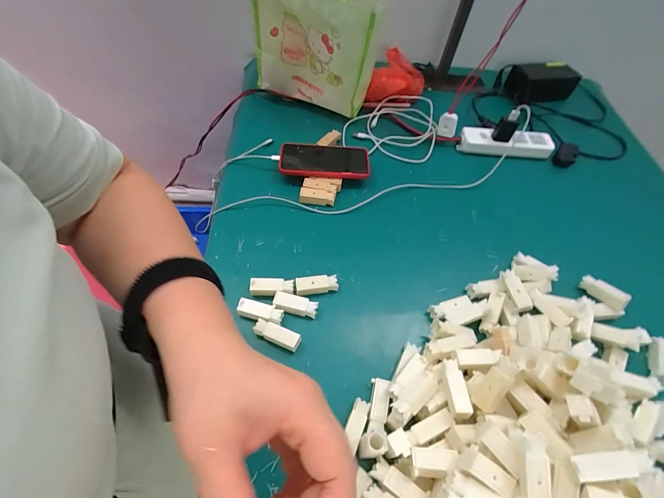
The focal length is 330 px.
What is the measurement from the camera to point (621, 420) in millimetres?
333

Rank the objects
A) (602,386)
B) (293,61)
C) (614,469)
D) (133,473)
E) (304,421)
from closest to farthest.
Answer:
(304,421) → (133,473) → (614,469) → (602,386) → (293,61)

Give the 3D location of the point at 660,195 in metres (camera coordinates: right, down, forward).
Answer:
(0.709, -0.114, 0.711)

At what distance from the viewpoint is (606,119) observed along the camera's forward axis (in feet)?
2.607

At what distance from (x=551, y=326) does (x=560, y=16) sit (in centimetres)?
62.6

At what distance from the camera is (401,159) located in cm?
68.7

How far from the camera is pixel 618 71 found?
0.806m

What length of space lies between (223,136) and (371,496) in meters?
0.995

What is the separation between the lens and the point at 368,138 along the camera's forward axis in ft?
2.329

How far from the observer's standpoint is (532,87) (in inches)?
31.15

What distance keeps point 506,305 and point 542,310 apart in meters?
0.045

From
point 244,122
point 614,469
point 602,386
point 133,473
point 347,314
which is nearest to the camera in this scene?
point 133,473

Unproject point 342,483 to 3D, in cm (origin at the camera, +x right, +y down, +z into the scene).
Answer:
(0.4, 10.3, 14.4)

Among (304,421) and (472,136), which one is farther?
(472,136)

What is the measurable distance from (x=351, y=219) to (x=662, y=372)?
1.589 ft

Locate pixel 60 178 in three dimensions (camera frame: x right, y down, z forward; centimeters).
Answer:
(-16.7, -4.3, 20.2)

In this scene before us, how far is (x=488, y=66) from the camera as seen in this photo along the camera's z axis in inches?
30.68

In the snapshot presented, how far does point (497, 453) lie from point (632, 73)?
97.7cm

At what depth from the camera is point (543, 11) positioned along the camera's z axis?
2.065 feet

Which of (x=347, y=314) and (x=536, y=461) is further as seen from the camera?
(x=347, y=314)

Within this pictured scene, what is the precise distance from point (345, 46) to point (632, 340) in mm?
640

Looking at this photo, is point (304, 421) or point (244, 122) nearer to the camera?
point (304, 421)

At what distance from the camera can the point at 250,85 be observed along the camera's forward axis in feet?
2.894
